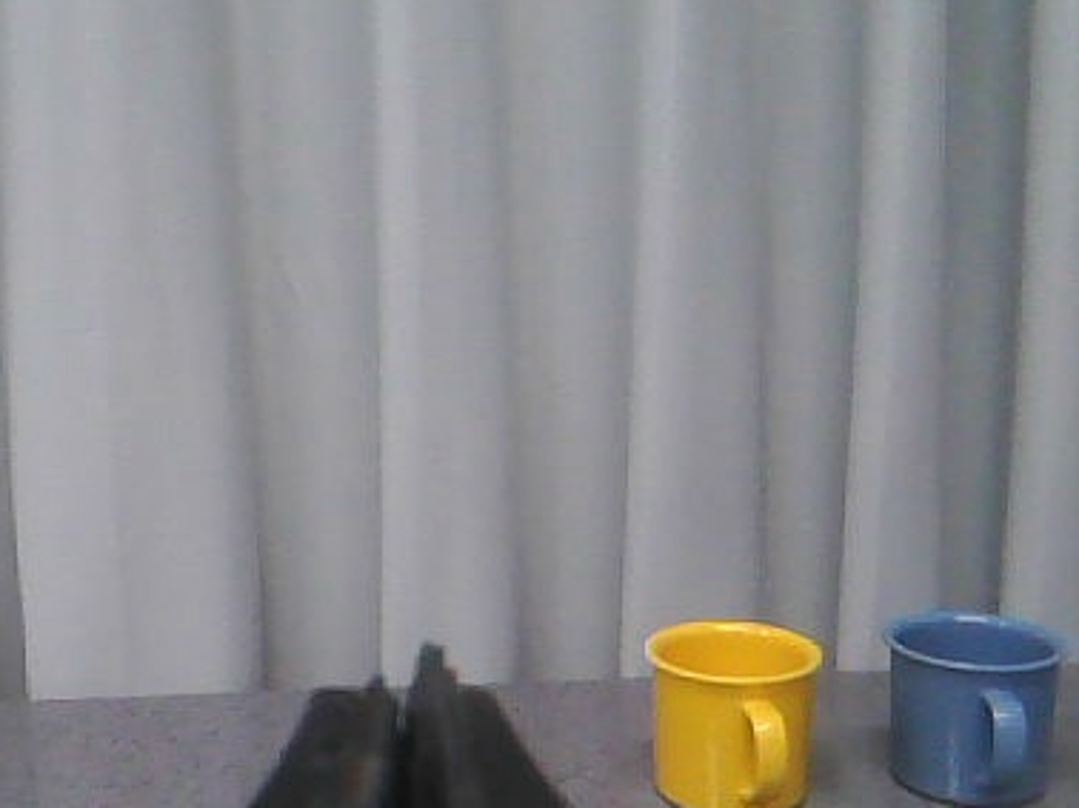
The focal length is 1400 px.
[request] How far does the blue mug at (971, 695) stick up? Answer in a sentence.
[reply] Its top is 7 cm up.
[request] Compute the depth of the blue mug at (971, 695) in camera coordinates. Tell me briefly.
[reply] Close to 61 cm.
